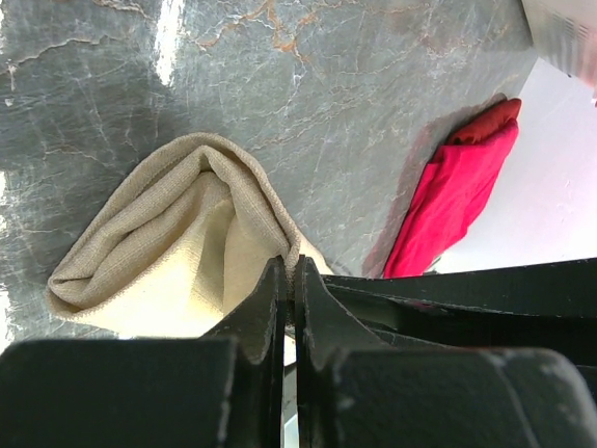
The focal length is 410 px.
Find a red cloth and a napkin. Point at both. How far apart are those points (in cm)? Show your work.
Red cloth: at (457, 186), depth ≈ 48.5 cm
Napkin: at (145, 243), depth ≈ 16.2 cm
Gap across the image ≈ 25.6 cm
Depth gap = 48.5 − 16.2 = 32.3 cm
Straight-line distance = √(gap across the image² + depth gap²) = √(25.6² + 32.3²) = 41.2 cm
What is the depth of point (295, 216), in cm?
27.9
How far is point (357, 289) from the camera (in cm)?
15.2
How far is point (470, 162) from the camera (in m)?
0.468
